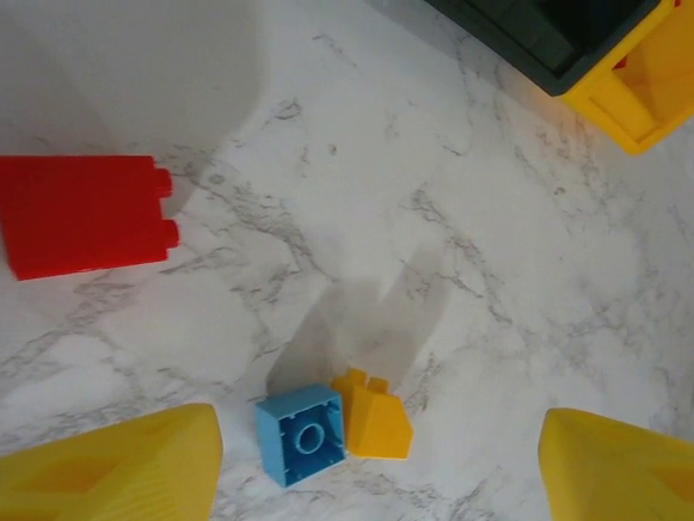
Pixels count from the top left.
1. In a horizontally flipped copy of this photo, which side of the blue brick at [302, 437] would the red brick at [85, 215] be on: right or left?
right
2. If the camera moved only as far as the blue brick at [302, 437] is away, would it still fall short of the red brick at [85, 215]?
no
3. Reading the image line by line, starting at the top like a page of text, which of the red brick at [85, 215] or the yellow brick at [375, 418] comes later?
the yellow brick
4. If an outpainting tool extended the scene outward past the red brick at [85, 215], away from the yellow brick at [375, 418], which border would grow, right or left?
left
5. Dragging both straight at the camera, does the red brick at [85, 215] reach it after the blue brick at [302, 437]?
no
